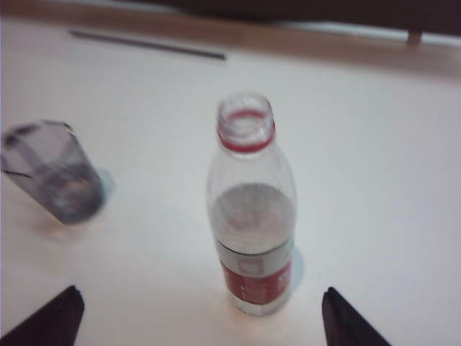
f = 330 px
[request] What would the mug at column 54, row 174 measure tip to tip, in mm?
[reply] 129
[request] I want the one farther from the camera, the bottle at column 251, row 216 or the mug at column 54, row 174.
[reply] mug
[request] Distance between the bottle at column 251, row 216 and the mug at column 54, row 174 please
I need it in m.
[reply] 0.247
